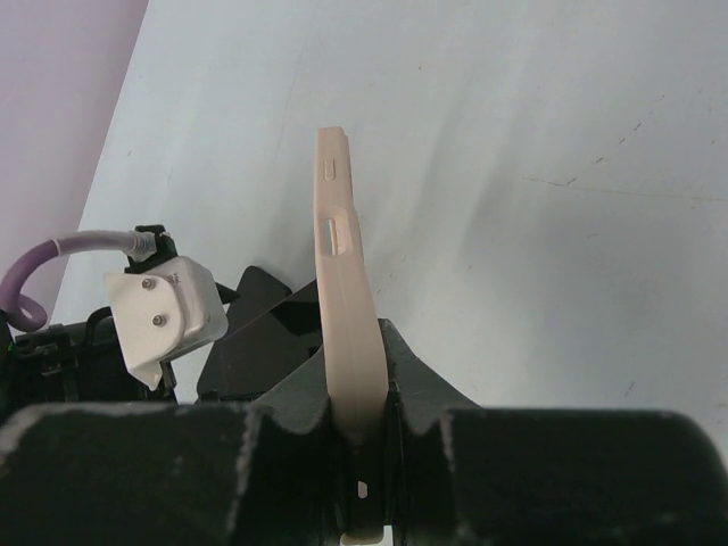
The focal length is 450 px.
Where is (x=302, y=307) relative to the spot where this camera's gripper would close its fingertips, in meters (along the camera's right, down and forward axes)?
(-0.056, 0.010, 0.229)

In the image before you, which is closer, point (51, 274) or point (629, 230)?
point (629, 230)

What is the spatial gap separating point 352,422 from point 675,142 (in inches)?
10.23

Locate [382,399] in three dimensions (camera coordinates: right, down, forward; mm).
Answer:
(3, 24, 87)

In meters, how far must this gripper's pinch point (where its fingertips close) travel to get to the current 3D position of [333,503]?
0.07

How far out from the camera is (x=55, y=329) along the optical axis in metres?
0.26

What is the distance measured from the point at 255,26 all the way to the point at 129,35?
361mm

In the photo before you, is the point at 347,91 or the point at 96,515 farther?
the point at 347,91

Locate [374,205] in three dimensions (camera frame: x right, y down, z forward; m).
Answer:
(0.005, -0.058, 0.369)

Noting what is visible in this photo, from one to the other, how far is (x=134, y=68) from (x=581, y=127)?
0.71 m

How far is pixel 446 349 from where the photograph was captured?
31.1 cm

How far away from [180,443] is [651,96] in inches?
12.26

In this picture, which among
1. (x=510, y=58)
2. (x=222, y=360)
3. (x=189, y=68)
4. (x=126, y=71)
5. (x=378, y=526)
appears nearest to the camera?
(x=378, y=526)

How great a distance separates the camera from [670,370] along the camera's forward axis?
0.762ft

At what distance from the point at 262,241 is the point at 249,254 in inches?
0.82

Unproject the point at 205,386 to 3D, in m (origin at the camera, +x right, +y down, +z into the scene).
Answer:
(-0.167, 0.113, 0.453)

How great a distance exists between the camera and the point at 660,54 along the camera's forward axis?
0.849 ft

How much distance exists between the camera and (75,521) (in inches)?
1.16

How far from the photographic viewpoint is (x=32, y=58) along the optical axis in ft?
2.15

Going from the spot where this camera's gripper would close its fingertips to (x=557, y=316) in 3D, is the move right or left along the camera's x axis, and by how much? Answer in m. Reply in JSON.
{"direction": "right", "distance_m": 0.116}

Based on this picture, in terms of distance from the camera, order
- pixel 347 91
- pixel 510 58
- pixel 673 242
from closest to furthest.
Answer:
1. pixel 673 242
2. pixel 510 58
3. pixel 347 91

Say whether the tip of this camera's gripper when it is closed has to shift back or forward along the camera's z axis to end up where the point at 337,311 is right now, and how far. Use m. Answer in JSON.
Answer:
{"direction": "back", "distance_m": 0.047}

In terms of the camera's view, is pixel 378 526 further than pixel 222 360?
No

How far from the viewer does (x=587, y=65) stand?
283 mm

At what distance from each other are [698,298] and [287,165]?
354 mm

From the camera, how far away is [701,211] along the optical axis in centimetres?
23.5

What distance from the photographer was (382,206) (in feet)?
1.19
